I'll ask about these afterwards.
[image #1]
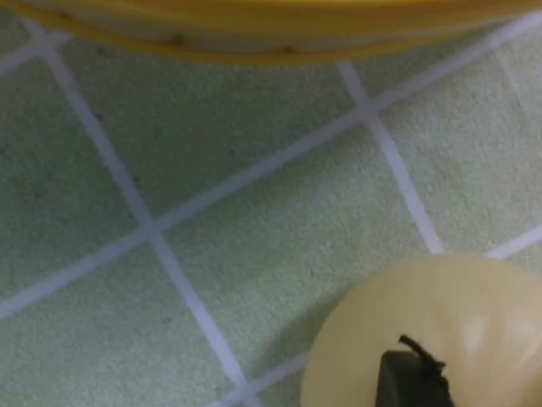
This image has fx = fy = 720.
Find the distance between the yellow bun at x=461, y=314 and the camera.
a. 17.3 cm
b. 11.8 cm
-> b
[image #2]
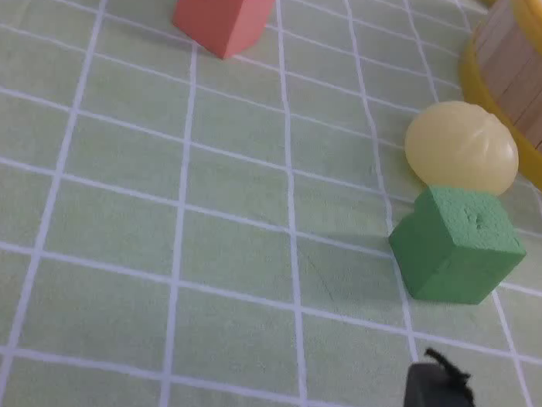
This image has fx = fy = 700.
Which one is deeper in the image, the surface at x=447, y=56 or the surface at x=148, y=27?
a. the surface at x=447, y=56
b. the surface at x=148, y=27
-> a
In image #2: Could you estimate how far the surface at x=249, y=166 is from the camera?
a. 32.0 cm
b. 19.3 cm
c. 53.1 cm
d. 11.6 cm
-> a
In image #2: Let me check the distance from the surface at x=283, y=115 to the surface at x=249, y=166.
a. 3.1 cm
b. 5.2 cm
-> b
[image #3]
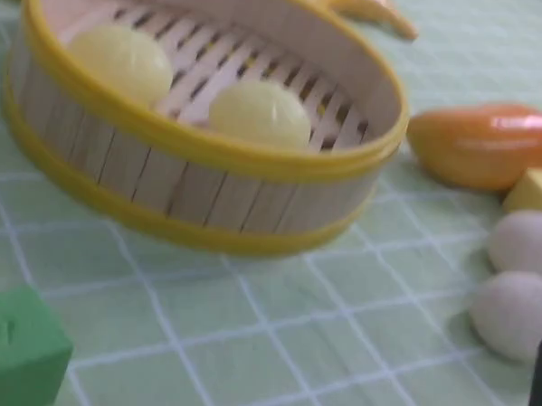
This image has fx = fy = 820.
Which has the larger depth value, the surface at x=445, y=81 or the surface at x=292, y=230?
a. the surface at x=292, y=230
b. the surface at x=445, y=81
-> b
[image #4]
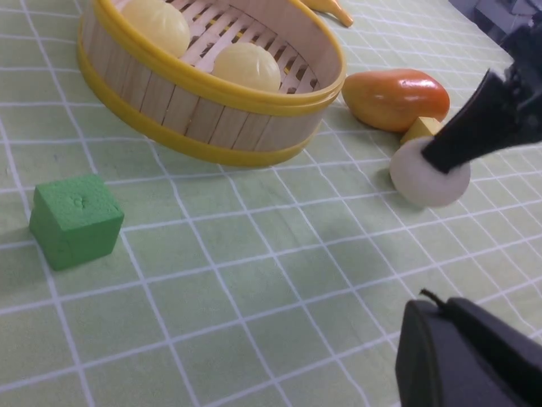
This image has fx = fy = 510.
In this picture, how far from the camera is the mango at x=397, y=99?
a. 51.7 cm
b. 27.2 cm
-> a
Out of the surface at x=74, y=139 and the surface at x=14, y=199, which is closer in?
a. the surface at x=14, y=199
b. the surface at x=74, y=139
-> a
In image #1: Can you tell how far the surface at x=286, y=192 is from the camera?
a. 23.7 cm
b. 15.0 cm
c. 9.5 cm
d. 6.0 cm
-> b
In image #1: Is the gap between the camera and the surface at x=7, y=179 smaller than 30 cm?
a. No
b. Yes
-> b
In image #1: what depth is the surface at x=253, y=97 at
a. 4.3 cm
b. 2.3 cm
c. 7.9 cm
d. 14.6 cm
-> d
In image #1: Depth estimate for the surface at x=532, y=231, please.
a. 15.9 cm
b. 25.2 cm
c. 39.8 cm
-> a
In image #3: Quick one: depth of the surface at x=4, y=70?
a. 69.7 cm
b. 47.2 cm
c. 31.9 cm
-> b
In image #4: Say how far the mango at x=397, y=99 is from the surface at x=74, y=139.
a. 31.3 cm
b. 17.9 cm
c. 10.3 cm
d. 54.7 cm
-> a
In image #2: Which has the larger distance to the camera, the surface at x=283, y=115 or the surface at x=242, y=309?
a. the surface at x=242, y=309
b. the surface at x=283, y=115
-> b
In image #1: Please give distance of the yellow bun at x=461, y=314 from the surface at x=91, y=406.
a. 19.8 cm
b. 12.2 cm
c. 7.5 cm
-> c
